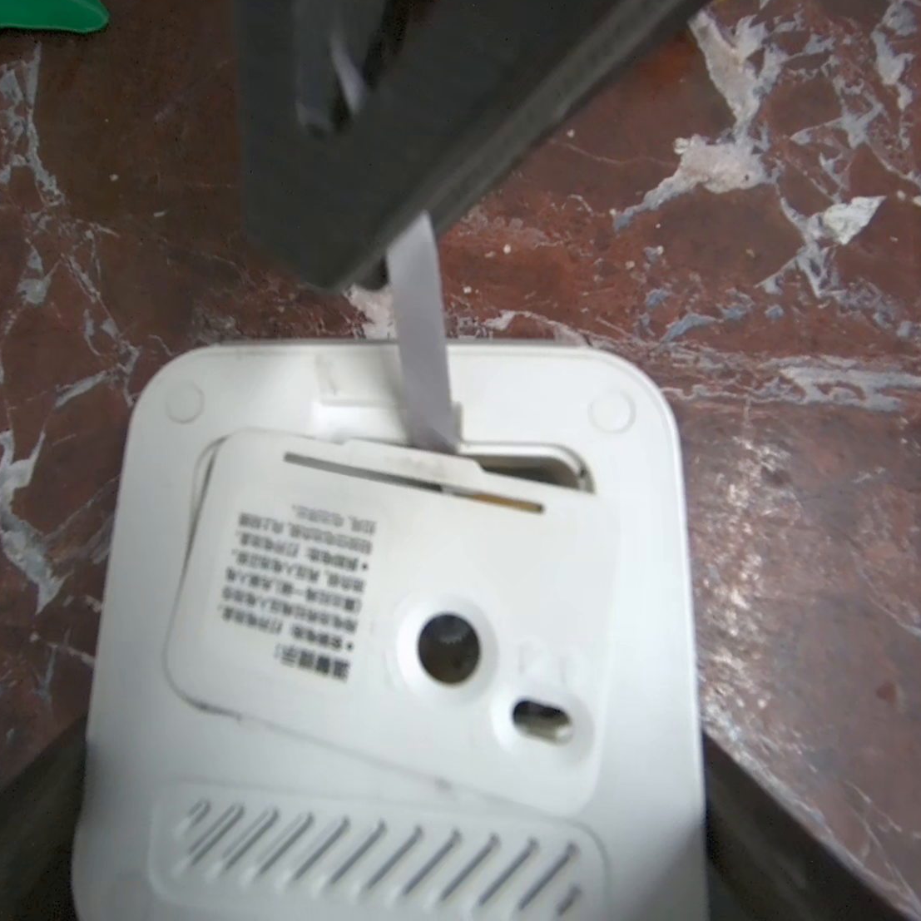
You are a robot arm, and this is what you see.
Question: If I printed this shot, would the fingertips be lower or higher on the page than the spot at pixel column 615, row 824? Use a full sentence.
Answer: The fingertips are higher in the shot.

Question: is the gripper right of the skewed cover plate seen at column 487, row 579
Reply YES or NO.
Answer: NO

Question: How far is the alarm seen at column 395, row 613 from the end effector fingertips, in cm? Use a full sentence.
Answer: The alarm seen at column 395, row 613 sits 3.2 centimetres from the gripper's fingertips.

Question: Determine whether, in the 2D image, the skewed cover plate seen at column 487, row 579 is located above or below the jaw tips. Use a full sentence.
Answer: The skewed cover plate seen at column 487, row 579 appears above the jaw tips in the 2D image.

